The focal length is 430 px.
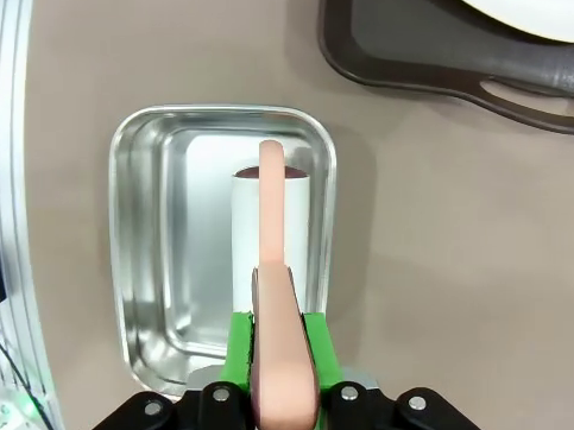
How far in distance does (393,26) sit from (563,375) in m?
0.293

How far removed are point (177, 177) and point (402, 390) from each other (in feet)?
0.740

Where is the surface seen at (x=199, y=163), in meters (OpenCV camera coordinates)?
(-0.059, -0.035, 0.283)

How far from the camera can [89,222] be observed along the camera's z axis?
0.304 m

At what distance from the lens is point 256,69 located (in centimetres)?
26.8

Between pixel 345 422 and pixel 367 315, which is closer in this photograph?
pixel 345 422

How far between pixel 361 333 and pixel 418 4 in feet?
0.742

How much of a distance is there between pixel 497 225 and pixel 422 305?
0.249ft

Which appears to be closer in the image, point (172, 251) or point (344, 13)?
point (344, 13)

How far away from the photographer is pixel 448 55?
249 millimetres

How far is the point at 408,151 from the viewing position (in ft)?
0.873

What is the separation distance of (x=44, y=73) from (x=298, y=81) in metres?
0.198

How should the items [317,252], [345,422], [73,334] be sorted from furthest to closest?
1. [73,334]
2. [317,252]
3. [345,422]

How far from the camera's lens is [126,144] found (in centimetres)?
23.8

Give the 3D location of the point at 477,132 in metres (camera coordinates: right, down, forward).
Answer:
(0.123, -0.054, 0.258)

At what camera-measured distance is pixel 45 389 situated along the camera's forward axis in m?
0.527

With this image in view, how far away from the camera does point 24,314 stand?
505 millimetres

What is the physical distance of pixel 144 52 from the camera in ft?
0.902

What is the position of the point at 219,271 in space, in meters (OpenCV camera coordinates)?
(-0.047, 0.039, 0.296)

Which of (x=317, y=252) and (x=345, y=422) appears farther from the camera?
(x=317, y=252)

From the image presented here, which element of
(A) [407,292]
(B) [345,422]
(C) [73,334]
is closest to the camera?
(B) [345,422]

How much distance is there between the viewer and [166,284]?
297 mm

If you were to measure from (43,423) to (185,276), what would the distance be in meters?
0.468
